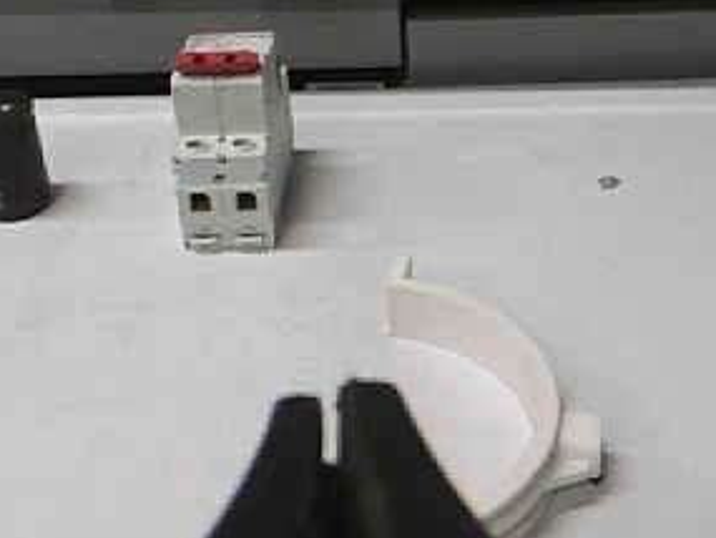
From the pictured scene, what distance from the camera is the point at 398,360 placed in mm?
414

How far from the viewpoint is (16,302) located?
0.452m

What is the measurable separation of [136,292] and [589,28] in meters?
0.247

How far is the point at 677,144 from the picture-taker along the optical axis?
51.9cm

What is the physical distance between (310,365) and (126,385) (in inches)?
2.38

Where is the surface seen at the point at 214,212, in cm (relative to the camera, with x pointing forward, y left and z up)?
(46.3, 5.4, 2.1)

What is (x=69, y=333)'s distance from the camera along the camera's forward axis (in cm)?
43.6

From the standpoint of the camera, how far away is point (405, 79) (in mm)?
590

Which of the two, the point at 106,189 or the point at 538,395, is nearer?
the point at 538,395

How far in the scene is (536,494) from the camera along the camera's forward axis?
341 millimetres

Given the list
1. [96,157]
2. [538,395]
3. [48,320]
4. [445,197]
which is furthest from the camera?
[96,157]

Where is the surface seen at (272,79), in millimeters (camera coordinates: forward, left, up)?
(468, 33, 72)

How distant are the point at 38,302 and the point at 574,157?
0.736ft

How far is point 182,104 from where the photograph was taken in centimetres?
45.4

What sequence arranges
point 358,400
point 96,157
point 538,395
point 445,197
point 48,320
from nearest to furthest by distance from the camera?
1. point 358,400
2. point 538,395
3. point 48,320
4. point 445,197
5. point 96,157

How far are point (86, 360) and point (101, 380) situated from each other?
1.3cm

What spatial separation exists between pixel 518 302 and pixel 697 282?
0.206 ft

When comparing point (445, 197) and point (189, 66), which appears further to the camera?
point (445, 197)

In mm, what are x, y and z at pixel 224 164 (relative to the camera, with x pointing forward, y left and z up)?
(451, 49, 38)

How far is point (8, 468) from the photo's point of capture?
1.251 feet

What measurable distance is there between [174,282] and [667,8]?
26.1 cm

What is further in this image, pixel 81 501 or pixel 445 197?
pixel 445 197

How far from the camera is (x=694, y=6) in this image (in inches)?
21.87
